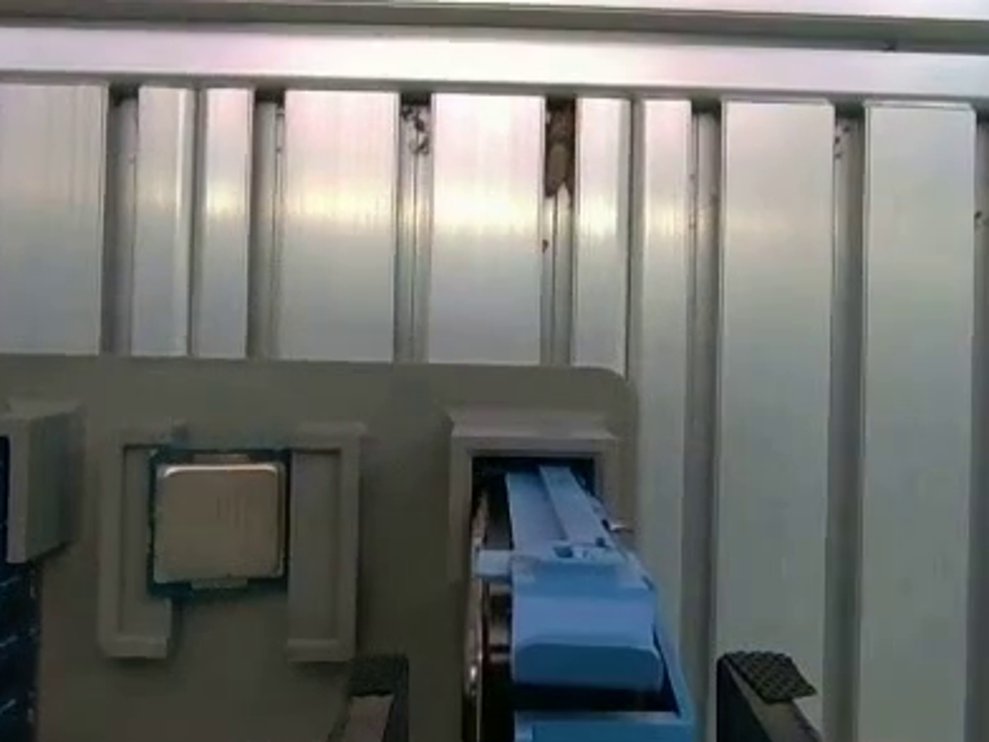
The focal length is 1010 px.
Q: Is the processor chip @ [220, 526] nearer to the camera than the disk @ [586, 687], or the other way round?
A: the disk
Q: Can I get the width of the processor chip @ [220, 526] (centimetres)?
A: 3.2 centimetres
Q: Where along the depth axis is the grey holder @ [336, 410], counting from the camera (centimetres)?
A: 26.3 centimetres
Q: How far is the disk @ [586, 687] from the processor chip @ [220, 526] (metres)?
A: 0.157 metres
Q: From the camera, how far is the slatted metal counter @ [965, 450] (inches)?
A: 10.9 inches
